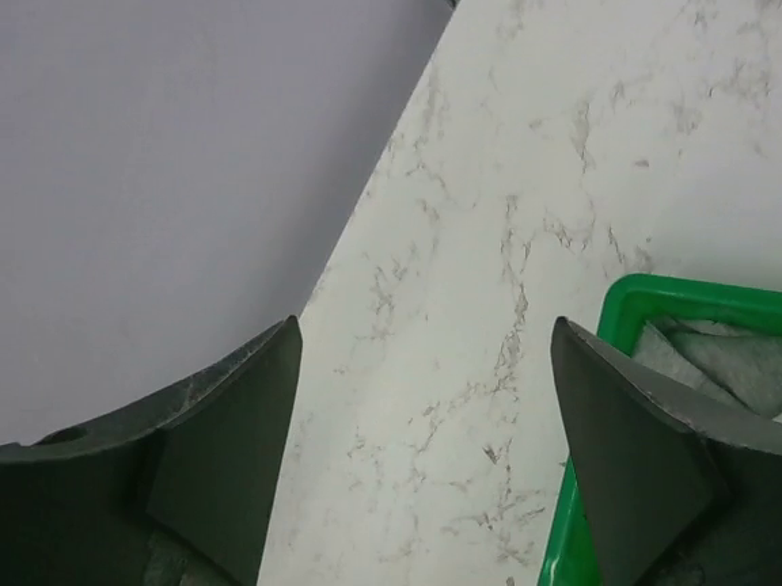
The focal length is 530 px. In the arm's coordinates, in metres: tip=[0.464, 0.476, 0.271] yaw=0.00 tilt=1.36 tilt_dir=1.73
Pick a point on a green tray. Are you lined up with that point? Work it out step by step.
Green tray: pixel (638, 297)
Spot straight below the gripper: (668, 429)
Error right in the image: about 0.011 m (measured in the arm's xy plane; from this camera angle, the point appears left of the landing spot)
Error up in the image: about 0.069 m
Image right, in the arm's axes = (cos(yaw), sin(yaw)) = (cos(0.00), sin(0.00)) = (1.000, 0.000)
Image up, in the arm's axes = (-sin(yaw), cos(yaw)) = (0.000, 1.000)
Move = error right * image right + error up * image up = 0.011 * (1.000, 0.000) + 0.069 * (0.000, 1.000) = (0.011, 0.069) m
Goal = tip + move = (0.464, 0.476) + (0.011, 0.069) = (0.475, 0.545) m
Distance to move = sqrt(0.011^2 + 0.069^2) = 0.070 m
Lined up (within 0.02 m)? 0.070 >= 0.02, so no
